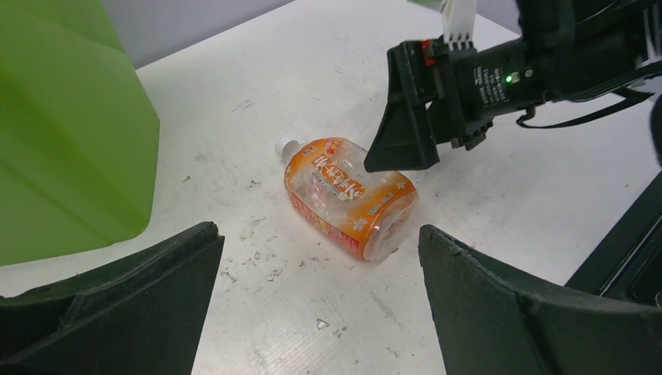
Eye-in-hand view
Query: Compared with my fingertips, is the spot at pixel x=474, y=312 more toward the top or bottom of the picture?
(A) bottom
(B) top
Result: (A) bottom
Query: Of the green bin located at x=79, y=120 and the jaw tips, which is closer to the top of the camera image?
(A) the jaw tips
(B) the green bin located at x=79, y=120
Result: (B) the green bin located at x=79, y=120
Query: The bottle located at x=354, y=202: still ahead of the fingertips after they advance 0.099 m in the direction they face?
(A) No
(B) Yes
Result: (B) Yes
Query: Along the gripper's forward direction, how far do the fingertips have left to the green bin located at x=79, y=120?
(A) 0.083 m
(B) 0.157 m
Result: (B) 0.157 m
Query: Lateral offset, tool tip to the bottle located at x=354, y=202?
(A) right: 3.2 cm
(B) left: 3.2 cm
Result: (A) right: 3.2 cm
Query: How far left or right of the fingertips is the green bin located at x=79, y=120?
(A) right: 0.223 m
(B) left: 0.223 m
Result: (B) left: 0.223 m
